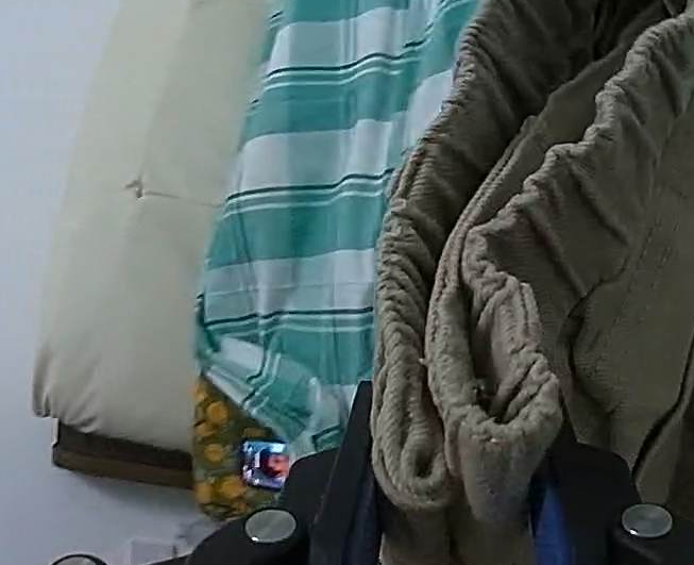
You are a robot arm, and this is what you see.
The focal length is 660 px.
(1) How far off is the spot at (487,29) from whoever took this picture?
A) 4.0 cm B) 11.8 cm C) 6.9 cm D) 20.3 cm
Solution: B
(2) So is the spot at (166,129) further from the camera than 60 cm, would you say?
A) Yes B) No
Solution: A
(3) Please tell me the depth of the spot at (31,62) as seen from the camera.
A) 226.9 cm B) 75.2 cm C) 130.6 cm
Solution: C
